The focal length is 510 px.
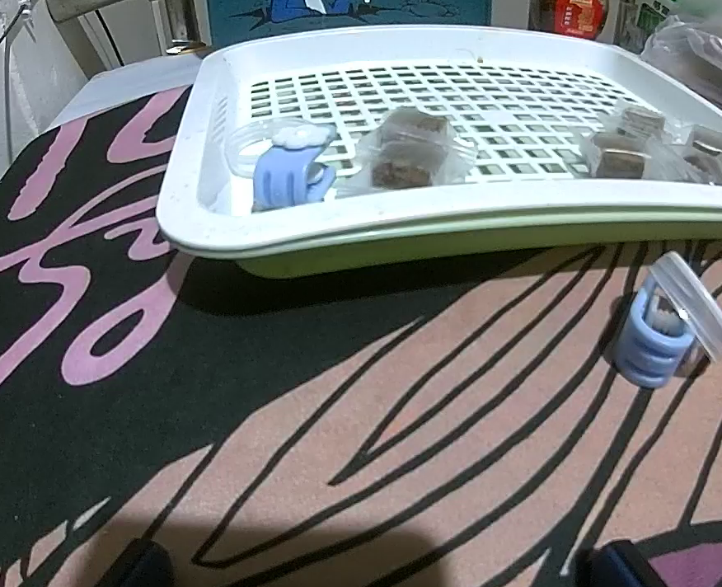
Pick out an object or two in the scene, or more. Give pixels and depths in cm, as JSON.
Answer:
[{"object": "white slotted tray", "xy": [553, 224], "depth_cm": 16.3}, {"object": "round white lid", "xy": [698, 307], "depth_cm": 12.6}]

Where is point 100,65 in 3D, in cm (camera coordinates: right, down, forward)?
(-33.9, -31.8, 56.0)

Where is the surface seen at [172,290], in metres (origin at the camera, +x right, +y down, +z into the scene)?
(-0.069, -0.003, 0.178)

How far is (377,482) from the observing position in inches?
4.71

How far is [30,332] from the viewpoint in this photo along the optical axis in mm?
166

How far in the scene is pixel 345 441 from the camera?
0.425 ft

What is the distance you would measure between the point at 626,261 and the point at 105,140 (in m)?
0.31

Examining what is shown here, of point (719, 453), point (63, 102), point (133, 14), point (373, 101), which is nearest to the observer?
point (719, 453)

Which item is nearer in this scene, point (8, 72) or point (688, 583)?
point (688, 583)

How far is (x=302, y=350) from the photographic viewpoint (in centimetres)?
15.4

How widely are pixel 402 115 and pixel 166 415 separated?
5.98 inches

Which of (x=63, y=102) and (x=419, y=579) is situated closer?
(x=419, y=579)

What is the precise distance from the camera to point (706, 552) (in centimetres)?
9.7

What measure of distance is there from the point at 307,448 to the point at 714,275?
18.3 centimetres

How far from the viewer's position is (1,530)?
0.11 metres

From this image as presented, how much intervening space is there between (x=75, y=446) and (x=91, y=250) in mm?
103

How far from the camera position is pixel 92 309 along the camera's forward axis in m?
0.17

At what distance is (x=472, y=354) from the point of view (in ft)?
0.49
